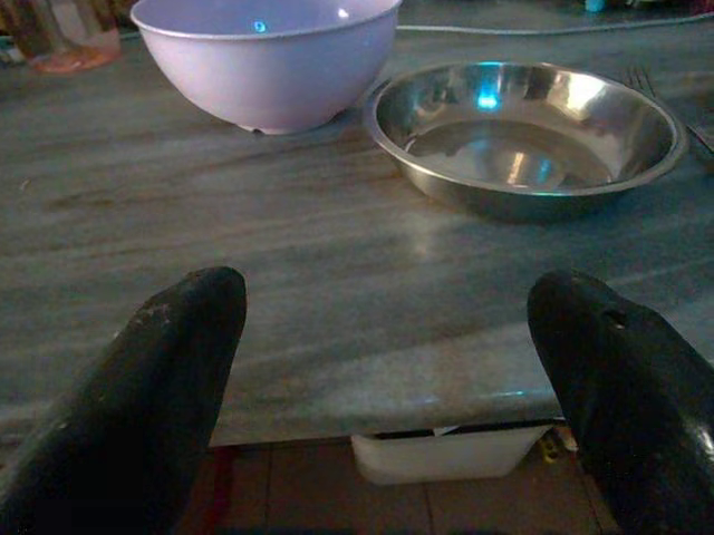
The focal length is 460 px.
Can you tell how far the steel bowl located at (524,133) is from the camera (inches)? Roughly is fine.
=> 9 inches
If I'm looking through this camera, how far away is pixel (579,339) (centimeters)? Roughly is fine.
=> 8 centimeters
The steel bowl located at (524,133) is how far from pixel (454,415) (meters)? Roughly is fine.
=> 0.17 meters
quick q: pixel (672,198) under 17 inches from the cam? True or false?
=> True
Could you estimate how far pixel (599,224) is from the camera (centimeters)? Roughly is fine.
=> 19 centimeters
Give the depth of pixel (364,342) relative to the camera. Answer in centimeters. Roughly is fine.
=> 15 centimeters
